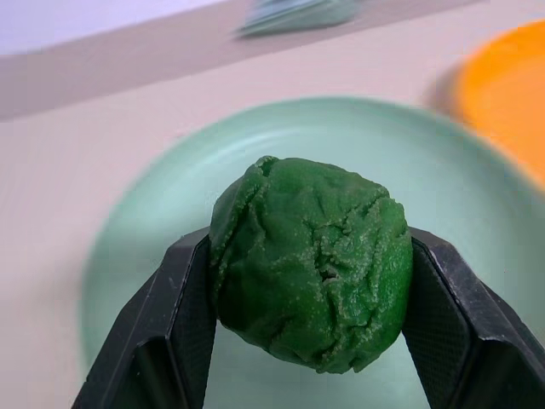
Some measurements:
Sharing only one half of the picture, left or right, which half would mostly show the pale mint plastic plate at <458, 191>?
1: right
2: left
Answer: 1: right
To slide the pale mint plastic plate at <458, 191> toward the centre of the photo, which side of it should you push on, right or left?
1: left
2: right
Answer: 2: right
